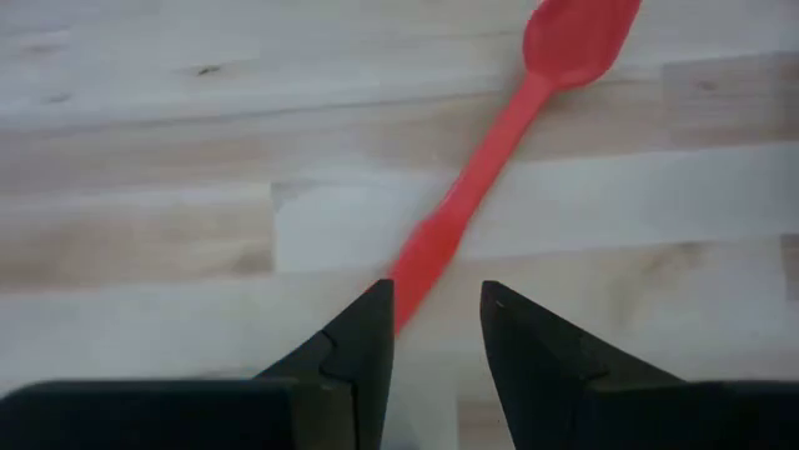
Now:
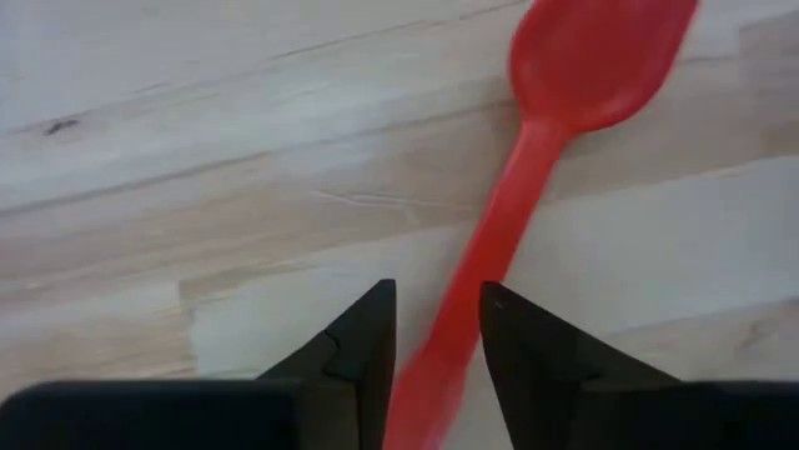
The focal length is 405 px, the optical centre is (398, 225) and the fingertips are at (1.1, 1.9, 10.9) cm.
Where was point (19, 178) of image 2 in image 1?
[173, 101]
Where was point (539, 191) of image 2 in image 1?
[524, 132]
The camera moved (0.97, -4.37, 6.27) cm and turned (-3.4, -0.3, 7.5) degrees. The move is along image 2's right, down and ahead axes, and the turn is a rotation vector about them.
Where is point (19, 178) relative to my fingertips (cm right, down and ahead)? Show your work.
In image 1: (173, 101)
Lens distortion: small
Corrected for the turn = (173, 101) rotated by (3.4, 0.3, -7.5) degrees = (156, 106)
Disparity in x = 156 − 19 = 137 px
Pixels from centre = 156 − 398 = -242 px
Depth = (focal length × move right − pixels from centre × move ahead) / disparity = (405 × 0.97 − (-242) × 6.27) / 137 = (392.85 − (-1517.34)) / 137 = 1910.19 / 137 = 13.9 cm
Right of the camera ≈ -13.2 cm
Down from the camera ≈ -1.7 cm
Offset = (right, down, depth) − fingertips = (-13.2, -1.7, 13.9) − (1.1, 1.9, 10.9) = (-14.3, -3.6, 3.0) cm
Between the fingers? no
